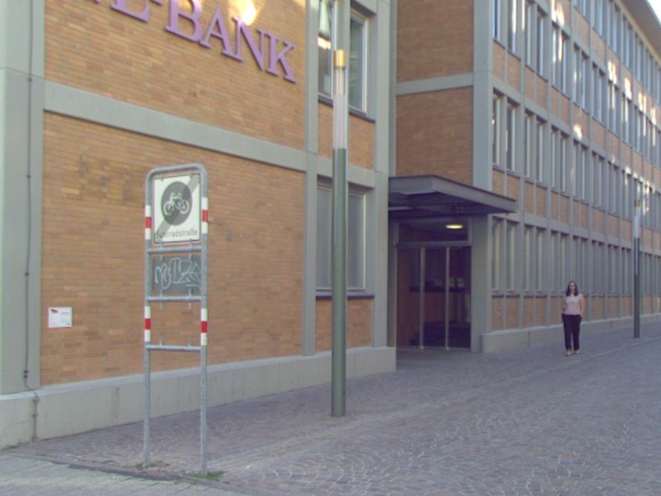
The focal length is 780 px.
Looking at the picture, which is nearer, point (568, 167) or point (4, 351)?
point (4, 351)

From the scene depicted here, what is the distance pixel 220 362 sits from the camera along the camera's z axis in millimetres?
10931

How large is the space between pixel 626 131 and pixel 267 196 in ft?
84.0

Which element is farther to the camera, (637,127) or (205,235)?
(637,127)

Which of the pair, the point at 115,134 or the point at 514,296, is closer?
the point at 115,134

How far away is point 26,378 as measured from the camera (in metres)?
8.25

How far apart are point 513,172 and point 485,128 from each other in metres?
2.49

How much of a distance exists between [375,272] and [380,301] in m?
0.54

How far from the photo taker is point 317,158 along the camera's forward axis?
42.6 ft

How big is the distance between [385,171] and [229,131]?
4.41 metres

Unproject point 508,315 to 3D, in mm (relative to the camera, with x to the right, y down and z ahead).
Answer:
(4743, 1749, 20408)

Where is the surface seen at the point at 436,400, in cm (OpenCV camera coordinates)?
(157, 219, 1130)

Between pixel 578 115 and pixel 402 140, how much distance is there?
916 centimetres

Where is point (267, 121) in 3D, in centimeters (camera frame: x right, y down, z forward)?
(-93, -184, 1190)

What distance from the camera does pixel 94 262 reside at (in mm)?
9163

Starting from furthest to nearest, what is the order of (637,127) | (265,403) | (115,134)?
(637,127) → (265,403) → (115,134)

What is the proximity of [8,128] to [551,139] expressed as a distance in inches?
734

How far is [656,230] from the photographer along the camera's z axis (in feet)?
127

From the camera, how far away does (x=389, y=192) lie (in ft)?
49.4

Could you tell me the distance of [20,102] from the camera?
8.33m

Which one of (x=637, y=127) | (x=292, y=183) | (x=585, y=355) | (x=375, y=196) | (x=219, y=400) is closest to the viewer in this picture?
(x=219, y=400)

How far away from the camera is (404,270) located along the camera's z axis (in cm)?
2081

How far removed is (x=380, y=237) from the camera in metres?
14.7
